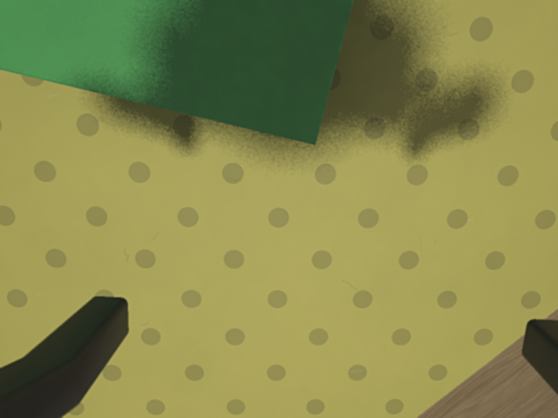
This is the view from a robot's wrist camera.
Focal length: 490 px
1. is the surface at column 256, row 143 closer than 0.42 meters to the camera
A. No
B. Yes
B
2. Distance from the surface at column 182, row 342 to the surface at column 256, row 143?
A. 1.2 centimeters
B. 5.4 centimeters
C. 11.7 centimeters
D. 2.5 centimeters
C
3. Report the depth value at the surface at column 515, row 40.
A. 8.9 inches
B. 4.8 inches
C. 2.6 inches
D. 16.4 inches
A
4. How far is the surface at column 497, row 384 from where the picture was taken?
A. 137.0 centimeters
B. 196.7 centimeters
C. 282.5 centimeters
A
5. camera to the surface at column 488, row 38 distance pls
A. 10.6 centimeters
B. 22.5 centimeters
B
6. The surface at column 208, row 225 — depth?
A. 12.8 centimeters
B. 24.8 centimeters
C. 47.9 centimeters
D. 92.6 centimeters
B
